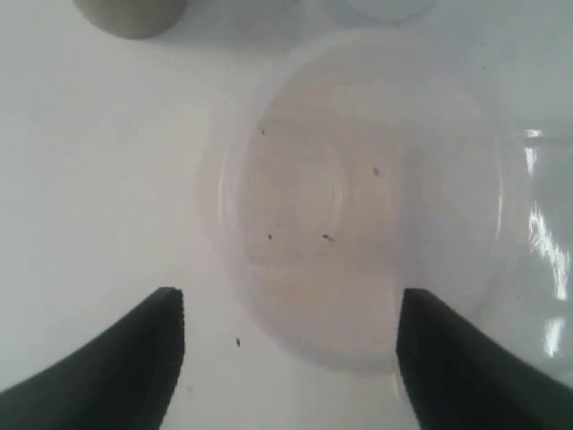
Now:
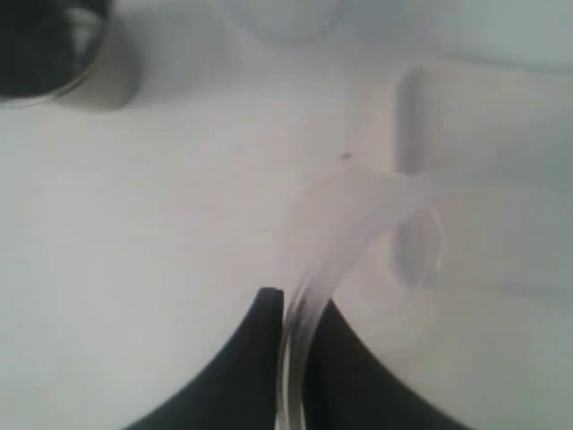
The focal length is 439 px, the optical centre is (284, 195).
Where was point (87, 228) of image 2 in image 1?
[19, 186]
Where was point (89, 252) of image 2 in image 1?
[14, 217]
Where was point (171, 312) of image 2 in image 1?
[106, 318]
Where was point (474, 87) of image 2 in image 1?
[490, 135]
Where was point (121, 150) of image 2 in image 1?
[93, 96]
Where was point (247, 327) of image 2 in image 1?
on the gripper
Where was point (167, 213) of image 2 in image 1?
[134, 190]
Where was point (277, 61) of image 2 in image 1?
[304, 48]
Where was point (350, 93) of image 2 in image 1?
[373, 106]
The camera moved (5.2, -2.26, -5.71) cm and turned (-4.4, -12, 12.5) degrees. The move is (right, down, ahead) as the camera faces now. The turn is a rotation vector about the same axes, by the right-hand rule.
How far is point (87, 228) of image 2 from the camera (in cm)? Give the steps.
In image 1: (19, 186)
Lens distortion: small
With the camera's turn undone = (19, 186) rotated by (4.4, 12, -12.5) degrees = (132, 198)
Disparity in x = 132 - 87 = 45 px
Pixels from centre = 132 - 284 = -152 px
Depth = (focal length * move right - pixels from centre * move ahead) / disparity = (439 * 5.2 - (-152) * (-5.71)) / 45 = (2282.8 - 867.92) / 45 = 1414.88 / 45 = 31.4 cm
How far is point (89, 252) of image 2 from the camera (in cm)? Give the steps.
In image 1: (14, 217)
Lens distortion: small
With the camera's turn undone = (14, 217) rotated by (4.4, 12, -12.5) degrees = (134, 226)
Disparity in x = 134 - 89 = 45 px
Pixels from centre = 134 - 284 = -150 px
Depth = (focal length * move right - pixels from centre * move ahead) / disparity = (439 * 5.2 - (-150) * (-5.71)) / 45 = (2282.8 - 856.5) / 45 = 1426.3 / 45 = 31.7 cm
